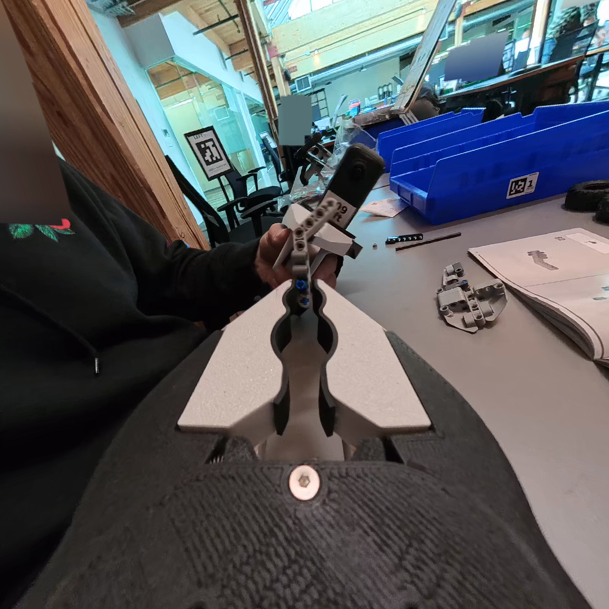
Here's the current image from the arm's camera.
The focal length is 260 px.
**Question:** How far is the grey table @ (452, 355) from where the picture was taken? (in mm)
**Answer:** 220 mm

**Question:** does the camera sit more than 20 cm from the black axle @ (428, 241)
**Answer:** yes

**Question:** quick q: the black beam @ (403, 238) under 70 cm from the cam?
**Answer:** yes

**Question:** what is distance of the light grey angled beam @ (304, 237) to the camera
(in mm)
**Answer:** 147 mm

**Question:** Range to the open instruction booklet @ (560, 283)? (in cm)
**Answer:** 24.5 cm

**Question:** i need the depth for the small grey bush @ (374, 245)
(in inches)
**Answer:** 16.9 in

